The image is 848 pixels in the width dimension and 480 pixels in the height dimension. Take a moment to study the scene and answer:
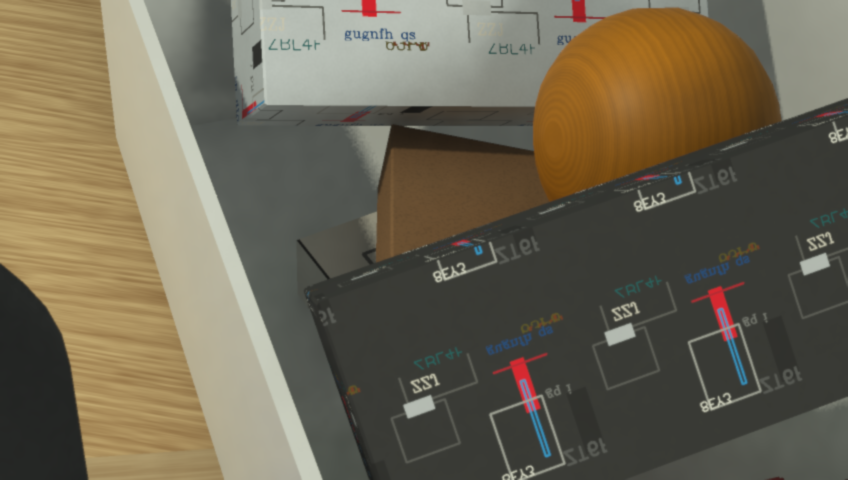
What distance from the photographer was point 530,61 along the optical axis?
0.588 m

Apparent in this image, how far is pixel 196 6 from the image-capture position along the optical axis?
2.144 ft

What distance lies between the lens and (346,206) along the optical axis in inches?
25.81

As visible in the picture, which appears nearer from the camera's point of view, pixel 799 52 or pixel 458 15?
pixel 458 15

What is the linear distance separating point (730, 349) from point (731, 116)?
0.335ft

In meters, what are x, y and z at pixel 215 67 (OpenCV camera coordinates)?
(-0.087, -0.072, 0.676)

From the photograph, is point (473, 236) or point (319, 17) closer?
point (473, 236)

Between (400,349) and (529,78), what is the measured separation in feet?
0.678

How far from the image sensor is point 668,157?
0.489m

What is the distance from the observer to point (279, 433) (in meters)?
0.418

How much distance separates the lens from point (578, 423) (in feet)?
1.349

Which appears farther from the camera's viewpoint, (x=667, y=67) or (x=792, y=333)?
(x=667, y=67)

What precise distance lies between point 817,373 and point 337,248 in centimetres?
22.2

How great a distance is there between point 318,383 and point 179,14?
171 millimetres

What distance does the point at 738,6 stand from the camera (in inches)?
26.60

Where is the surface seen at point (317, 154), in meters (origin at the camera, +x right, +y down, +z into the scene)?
(-0.045, -0.036, 0.680)

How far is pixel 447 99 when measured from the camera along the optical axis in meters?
0.575

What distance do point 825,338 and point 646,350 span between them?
0.048 m

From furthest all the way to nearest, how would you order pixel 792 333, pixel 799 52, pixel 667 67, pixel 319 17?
pixel 799 52, pixel 319 17, pixel 667 67, pixel 792 333

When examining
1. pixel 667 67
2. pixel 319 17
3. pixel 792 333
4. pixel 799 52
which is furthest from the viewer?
pixel 799 52

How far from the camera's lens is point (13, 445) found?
247 millimetres

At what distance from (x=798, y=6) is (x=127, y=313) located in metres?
0.284

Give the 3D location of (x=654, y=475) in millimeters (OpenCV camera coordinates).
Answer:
(79, 81, 555)
